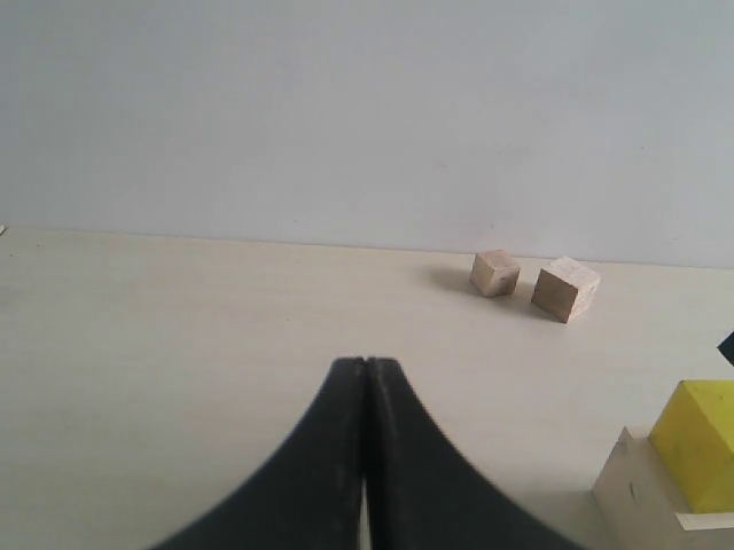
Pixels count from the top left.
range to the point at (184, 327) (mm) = 577
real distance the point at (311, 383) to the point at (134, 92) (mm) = 364
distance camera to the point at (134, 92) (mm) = 612
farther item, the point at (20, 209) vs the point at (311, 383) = point at (20, 209)
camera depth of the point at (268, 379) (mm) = 528
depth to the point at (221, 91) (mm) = 615
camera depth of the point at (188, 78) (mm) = 606
